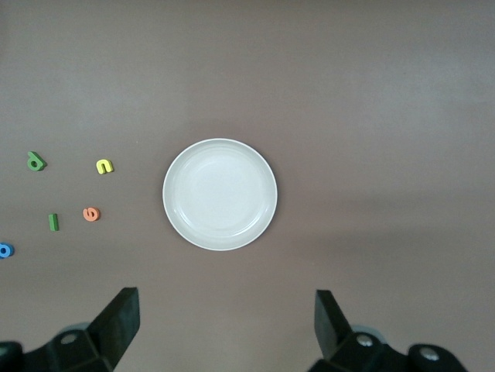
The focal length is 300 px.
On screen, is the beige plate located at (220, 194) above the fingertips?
Yes.

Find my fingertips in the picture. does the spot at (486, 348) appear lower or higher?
Lower.

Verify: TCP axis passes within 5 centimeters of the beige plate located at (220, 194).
Yes.

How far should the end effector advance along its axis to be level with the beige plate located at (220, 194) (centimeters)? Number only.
38.0

